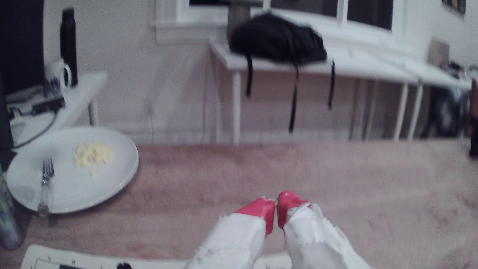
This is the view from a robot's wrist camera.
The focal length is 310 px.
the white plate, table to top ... 0.6 inches
